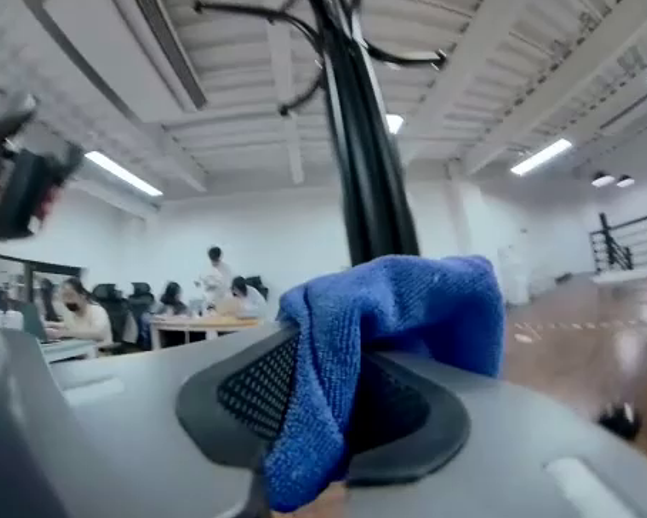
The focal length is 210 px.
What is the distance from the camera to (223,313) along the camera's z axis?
2359 mm

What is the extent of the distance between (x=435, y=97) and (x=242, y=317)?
306.9 centimetres

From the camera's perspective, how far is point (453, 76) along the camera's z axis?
1.392 m

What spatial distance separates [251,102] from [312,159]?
145.8 centimetres

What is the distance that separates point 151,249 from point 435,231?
488.8cm

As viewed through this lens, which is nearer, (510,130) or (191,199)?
(510,130)

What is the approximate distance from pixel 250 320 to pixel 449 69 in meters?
3.125

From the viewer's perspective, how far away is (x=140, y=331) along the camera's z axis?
201.9 cm

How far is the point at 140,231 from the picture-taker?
10.167 ft

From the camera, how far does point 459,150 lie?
3166 millimetres

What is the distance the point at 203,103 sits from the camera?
1448 mm

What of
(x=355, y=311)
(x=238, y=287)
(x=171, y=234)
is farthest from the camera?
(x=171, y=234)

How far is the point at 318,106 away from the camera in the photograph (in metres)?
2.008

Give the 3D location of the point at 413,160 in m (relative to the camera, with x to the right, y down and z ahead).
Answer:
(1.711, -1.801, 3.550)

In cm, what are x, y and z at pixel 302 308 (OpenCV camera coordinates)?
(-1.0, 2.4, 10.5)

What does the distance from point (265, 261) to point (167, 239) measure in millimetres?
1746

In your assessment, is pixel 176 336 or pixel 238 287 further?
pixel 238 287

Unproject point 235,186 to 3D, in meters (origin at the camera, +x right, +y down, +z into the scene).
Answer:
(-1.469, -1.168, 3.282)

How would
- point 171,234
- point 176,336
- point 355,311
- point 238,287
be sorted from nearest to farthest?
1. point 355,311
2. point 176,336
3. point 238,287
4. point 171,234

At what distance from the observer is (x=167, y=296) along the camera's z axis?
2.195 metres

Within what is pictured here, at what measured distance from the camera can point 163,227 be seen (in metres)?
3.148

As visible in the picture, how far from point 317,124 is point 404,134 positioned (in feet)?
3.994

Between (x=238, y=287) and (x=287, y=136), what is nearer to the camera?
(x=287, y=136)
